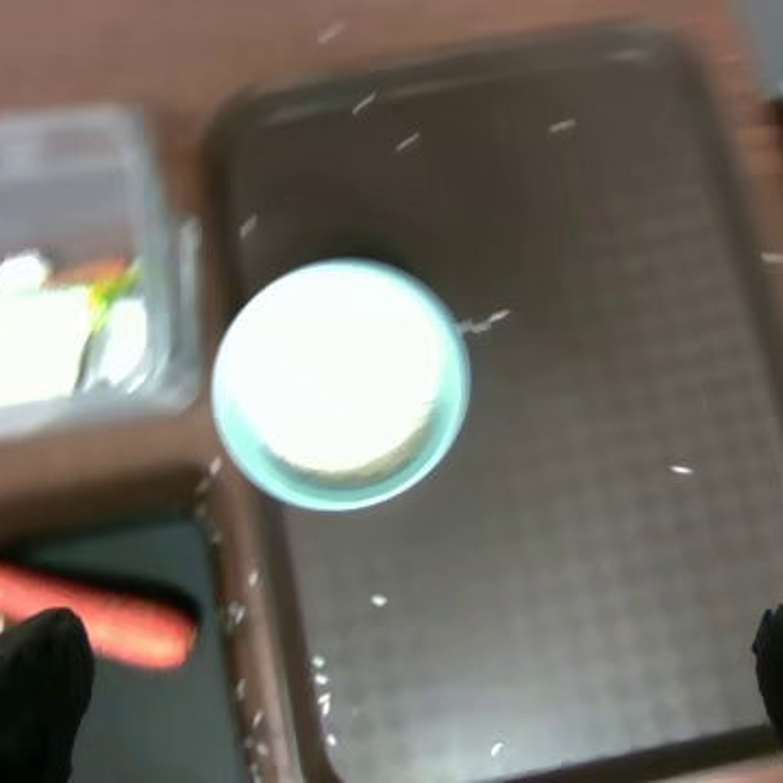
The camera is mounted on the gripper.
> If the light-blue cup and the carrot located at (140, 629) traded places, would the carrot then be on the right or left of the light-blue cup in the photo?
right
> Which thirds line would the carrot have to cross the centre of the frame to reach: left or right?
right
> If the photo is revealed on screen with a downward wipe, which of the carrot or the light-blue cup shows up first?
the light-blue cup
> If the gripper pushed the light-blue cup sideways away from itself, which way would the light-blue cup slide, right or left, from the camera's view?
left
